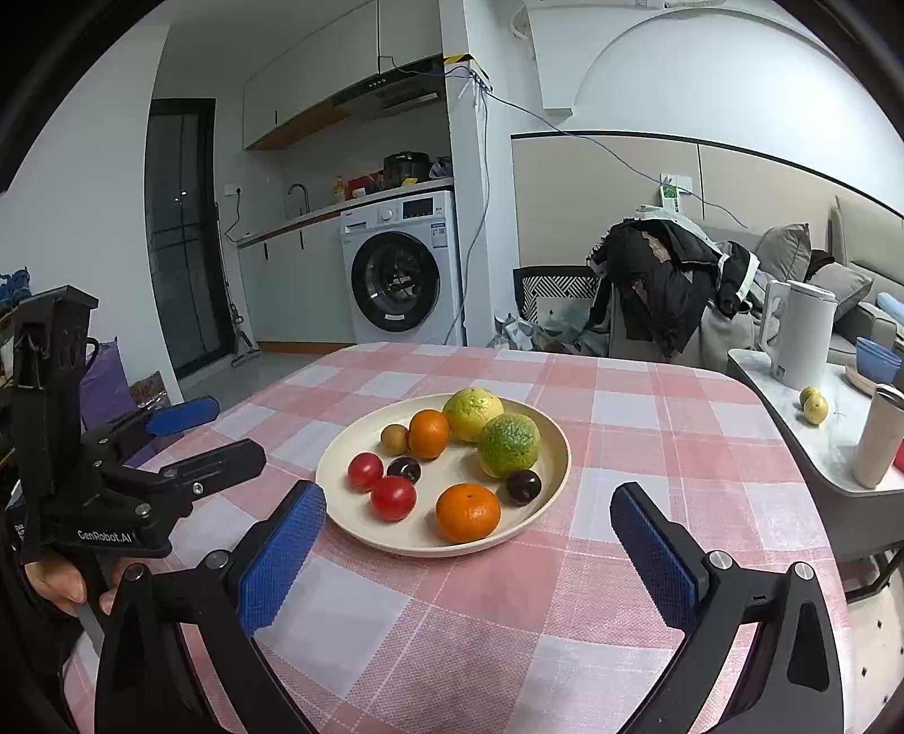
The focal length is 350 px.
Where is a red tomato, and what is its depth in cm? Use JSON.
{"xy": [394, 495], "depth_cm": 22.4}
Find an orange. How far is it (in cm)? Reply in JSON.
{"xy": [466, 508], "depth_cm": 19.7}
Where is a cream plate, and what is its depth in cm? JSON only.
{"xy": [412, 536], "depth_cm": 21.4}
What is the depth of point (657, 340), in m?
0.98
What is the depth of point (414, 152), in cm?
173.9
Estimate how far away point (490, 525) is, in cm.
19.5
